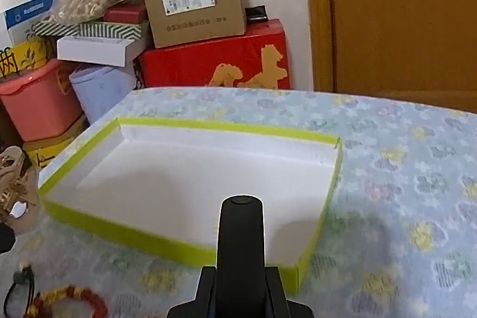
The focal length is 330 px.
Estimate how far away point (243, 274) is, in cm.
9.8
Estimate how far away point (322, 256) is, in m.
0.241
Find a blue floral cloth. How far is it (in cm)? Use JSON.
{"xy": [456, 264], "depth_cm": 20.9}
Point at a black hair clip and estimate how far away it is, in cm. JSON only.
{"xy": [240, 264], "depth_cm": 10.0}
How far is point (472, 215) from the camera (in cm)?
23.8
